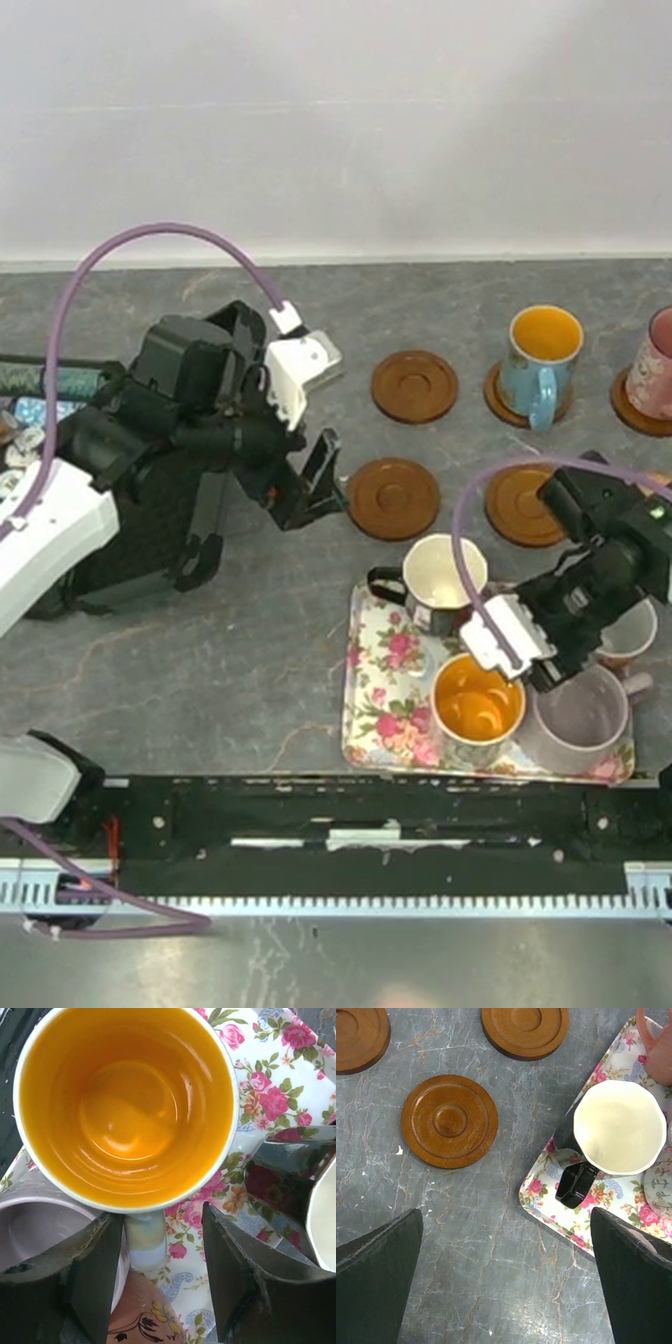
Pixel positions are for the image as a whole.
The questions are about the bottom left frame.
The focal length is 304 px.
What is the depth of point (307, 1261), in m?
0.276
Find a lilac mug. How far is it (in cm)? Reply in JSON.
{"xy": [13, 1232], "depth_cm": 23.4}
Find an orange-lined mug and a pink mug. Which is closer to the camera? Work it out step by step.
Orange-lined mug: pixel (125, 1106), depth: about 15.7 cm
Pink mug: pixel (139, 1318), depth: about 18.0 cm
Comparison: 15.7 < 18.0
Closer to the camera: orange-lined mug
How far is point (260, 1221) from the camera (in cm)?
26.8
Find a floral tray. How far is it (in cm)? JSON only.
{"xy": [304, 1071], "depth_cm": 24.5}
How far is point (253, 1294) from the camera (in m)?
0.066
